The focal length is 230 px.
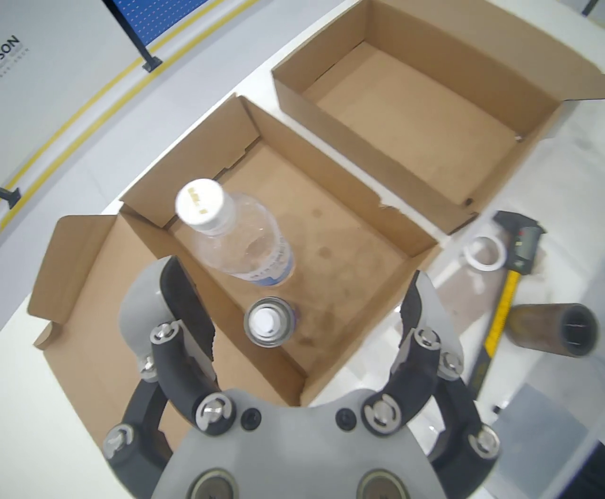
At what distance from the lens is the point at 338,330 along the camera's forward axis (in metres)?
0.280

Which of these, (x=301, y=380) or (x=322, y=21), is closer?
(x=301, y=380)

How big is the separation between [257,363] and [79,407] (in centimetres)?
29.5

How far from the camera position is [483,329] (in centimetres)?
26.0

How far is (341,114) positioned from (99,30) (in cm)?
211.3

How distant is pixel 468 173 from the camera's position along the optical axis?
0.302 m

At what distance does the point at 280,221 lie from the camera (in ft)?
1.046

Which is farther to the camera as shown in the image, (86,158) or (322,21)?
(86,158)

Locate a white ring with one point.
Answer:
[483, 253]

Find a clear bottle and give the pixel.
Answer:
(236, 235)

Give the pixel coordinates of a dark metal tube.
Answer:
(551, 330)

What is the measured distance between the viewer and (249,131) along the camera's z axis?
1.068ft

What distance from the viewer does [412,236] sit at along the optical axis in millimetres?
252

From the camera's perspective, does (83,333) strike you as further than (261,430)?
Yes

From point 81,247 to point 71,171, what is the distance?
1940 millimetres

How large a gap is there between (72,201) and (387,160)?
2.059 m

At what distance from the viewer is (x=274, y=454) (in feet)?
0.174

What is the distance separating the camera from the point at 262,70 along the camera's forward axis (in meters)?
0.386

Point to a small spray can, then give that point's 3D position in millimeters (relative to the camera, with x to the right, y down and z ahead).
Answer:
[268,322], at (-24, 52, 185)

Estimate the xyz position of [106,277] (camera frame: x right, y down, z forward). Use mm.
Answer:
(-252, 24, 286)

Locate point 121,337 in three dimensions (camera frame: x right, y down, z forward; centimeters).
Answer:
(-22.7, 10.0, 28.0)
